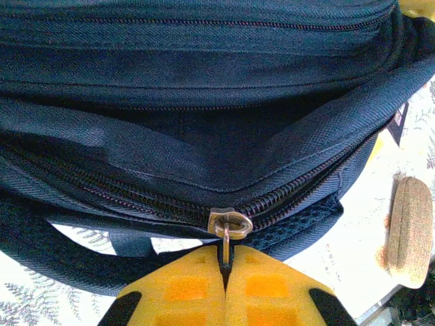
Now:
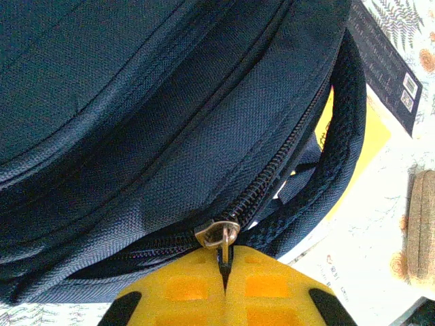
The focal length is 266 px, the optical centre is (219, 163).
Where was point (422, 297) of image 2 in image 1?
[398, 285]
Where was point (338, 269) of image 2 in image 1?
[335, 257]
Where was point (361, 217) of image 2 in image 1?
[354, 214]
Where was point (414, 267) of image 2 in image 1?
[394, 259]
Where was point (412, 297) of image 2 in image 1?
[391, 285]
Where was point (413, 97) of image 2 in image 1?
[401, 113]
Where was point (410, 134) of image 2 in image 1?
[398, 145]
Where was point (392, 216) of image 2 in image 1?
[378, 214]
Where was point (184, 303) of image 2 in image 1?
on the gripper
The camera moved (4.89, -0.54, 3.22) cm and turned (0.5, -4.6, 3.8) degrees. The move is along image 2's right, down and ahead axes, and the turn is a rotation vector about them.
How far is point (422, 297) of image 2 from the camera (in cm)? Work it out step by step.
In image 1: (398, 285)
Lens distortion: small
Corrected for the turn = (398, 285) rotated by (-0.5, 4.6, -3.8) degrees = (440, 282)
Shift in x = 440 - 422 = 18 px
Pixels from centre = 440 - 219 = 221 px
Depth = (focal length * move right - pixels from centre * move ahead) / shift = (266 * 4.89 - 221 * 3.22) / 18 = (1300.74 - 711.62) / 18 = 589.12 / 18 = 32.7 cm
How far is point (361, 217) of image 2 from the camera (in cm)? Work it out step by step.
In image 1: (354, 214)
Lens distortion: small
Corrected for the turn = (354, 214) rotated by (-0.5, 4.6, -3.8) degrees = (386, 209)
Shift in x = 386 - 361 = 25 px
Pixels from centre = 386 - 219 = 167 px
Depth = (focal length * move right - pixels from centre * move ahead) / shift = (266 * 4.89 - 167 * 3.22) / 25 = (1300.74 - 537.74) / 25 = 763 / 25 = 30.5 cm
